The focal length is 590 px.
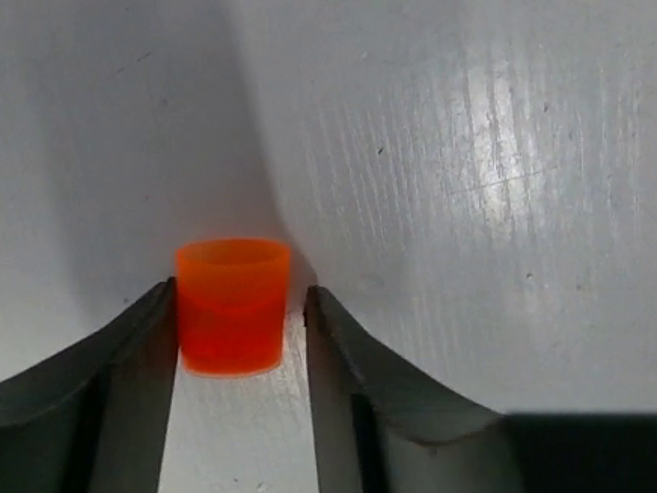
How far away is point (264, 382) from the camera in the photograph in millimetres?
160

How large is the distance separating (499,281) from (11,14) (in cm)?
13.2

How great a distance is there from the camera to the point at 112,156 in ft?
0.44

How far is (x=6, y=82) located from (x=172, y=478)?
0.12m

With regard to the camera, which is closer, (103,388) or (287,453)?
(103,388)

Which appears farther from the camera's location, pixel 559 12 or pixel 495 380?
pixel 495 380

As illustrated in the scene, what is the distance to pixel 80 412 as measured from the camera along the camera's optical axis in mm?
70

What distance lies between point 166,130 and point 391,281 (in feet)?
0.22

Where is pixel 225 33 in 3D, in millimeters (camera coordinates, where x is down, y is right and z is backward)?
(-47, -23, -126)

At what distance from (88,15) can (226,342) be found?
0.263 ft

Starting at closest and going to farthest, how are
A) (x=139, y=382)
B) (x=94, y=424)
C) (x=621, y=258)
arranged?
(x=94, y=424)
(x=139, y=382)
(x=621, y=258)

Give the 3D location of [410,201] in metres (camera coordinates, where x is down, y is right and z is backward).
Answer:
(-0.011, 0.019, -0.145)

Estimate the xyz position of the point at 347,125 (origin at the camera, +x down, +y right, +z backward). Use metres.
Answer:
(-0.028, 0.004, -0.137)

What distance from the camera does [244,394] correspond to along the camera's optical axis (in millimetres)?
161

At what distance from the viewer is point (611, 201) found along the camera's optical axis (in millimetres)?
150

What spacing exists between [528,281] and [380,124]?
0.06 metres

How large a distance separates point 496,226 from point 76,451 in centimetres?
11.3

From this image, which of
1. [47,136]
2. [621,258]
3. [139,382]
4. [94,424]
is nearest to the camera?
[94,424]

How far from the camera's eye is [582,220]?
0.15m

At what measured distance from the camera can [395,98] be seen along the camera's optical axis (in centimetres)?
13.5

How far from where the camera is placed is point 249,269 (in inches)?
5.30

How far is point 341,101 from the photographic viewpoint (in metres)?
0.13
